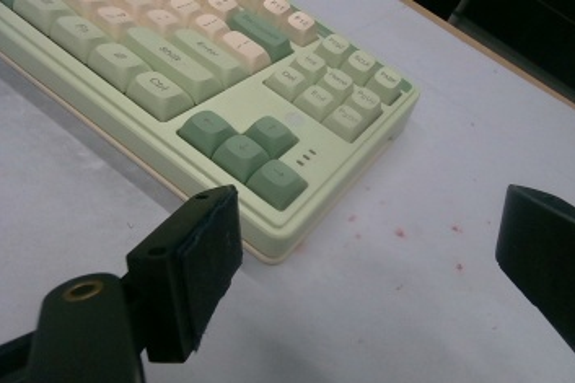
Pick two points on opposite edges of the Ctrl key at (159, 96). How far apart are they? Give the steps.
Actual size ~ 1.7 cm
Edges: (148, 112), (170, 82)
Apparent size = sqrt((170 - 148)**2 + (112 - 82)**2) = 37 px
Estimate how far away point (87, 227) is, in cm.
13.4
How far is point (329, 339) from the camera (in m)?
0.141
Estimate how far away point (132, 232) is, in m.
0.139
